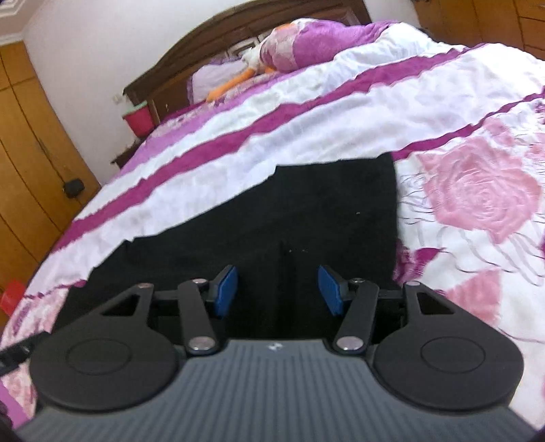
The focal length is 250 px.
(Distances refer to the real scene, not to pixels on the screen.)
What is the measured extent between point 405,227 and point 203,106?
1.451 metres

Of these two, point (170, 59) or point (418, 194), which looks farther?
point (170, 59)

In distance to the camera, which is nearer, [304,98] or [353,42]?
[304,98]

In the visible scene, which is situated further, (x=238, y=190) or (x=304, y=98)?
(x=304, y=98)

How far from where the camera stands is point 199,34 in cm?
155.7

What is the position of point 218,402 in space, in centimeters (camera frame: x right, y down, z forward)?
(-1.1, 3.7, 3.8)

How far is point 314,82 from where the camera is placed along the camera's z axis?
554 millimetres

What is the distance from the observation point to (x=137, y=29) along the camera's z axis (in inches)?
58.49

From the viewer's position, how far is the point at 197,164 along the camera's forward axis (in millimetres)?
481

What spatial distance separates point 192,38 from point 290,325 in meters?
2.123

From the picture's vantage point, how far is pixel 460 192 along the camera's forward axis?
0.159 metres

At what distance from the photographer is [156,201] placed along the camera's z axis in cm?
39.6

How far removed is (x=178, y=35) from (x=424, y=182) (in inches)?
85.45

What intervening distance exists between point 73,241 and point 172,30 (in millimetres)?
1850

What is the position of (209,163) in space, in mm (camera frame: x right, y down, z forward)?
(-114, -80, 418)

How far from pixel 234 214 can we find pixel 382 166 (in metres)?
0.157

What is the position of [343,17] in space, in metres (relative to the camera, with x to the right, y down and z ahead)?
(0.517, -1.493, 1.494)

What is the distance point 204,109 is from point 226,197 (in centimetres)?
113.7

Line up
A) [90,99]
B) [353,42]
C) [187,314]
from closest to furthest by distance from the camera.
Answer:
1. [187,314]
2. [353,42]
3. [90,99]

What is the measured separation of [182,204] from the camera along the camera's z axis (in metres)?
0.350

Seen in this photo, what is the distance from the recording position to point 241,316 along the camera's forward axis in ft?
0.476

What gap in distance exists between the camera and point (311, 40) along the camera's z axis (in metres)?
0.783

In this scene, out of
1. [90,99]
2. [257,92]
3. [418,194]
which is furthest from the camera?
[90,99]
